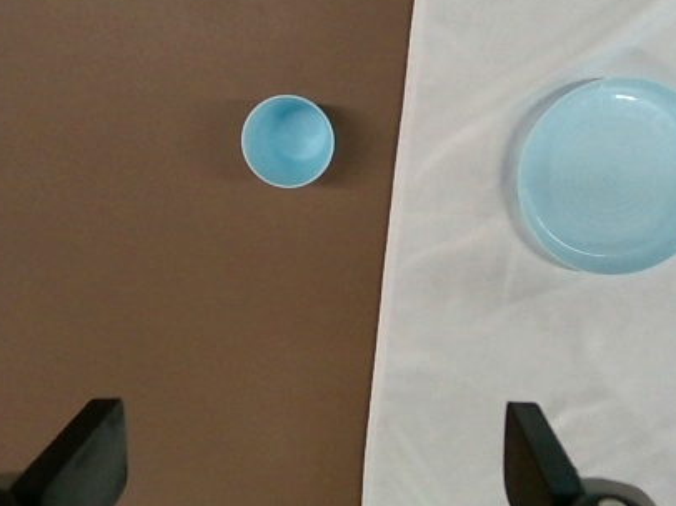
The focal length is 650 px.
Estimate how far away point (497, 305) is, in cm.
63.6
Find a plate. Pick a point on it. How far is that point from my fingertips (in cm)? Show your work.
Where the fingertips would meet: pixel (314, 439), depth: about 16.4 cm
Plate: pixel (618, 175), depth: about 60.4 cm
Ahead = object depth - fingertip depth = 60.4 - 16.4 = 44.0 cm
Right of the fingertips: about 25.8 cm
Down from the fingertips: about -8.1 cm
Straight-line distance = sqrt(ahead^2 + right^2 + down^2) = sqrt(44.0^2 + 25.8^2 + (-8.1)^2) = 51.6 cm
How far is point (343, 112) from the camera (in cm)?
60.7
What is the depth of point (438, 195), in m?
0.618
